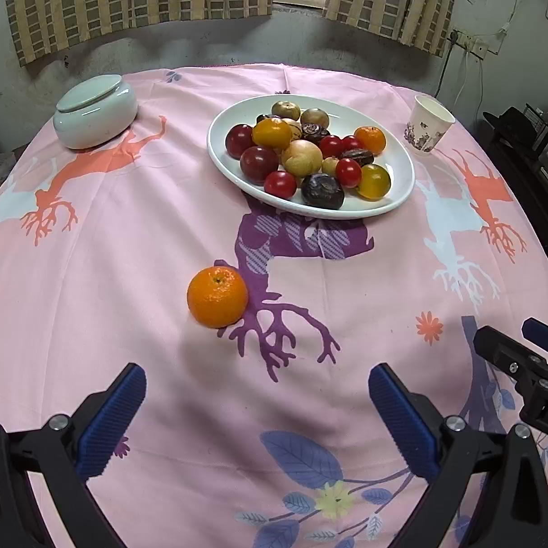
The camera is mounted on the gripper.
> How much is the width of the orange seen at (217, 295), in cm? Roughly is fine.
Roughly 5 cm.
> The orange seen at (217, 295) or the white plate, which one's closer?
The orange.
